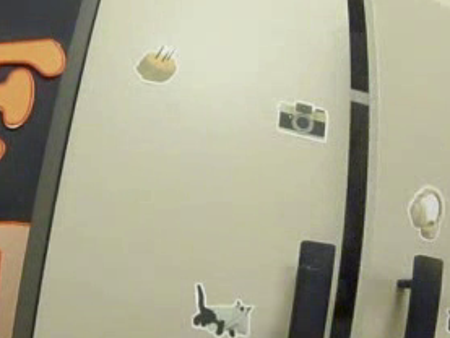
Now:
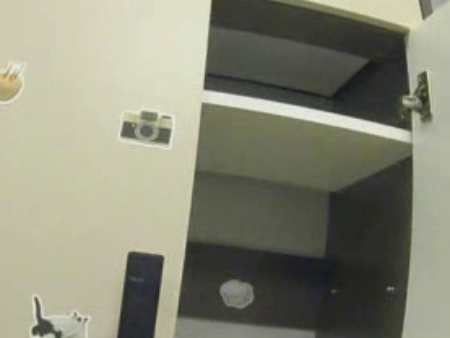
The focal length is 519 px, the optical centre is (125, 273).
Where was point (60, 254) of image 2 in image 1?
[219, 241]
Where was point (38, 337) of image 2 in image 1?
[199, 326]
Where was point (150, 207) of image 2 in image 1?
[308, 198]
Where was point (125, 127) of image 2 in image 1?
[283, 117]
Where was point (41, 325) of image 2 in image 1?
[203, 315]
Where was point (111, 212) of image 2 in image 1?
[270, 200]
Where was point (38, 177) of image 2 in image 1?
[198, 162]
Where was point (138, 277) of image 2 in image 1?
[311, 265]
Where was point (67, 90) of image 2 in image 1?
[222, 76]
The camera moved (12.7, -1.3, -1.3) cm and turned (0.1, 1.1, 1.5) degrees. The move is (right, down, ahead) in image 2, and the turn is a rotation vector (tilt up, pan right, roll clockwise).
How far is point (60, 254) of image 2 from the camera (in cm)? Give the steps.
In image 1: (219, 241)
Lens distortion: too large to triangulate
Estimated depth ≈ 43.7 cm
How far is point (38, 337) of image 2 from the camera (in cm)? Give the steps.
In image 1: (199, 326)
Lens distortion: too large to triangulate
Estimated depth ≈ 43.3 cm
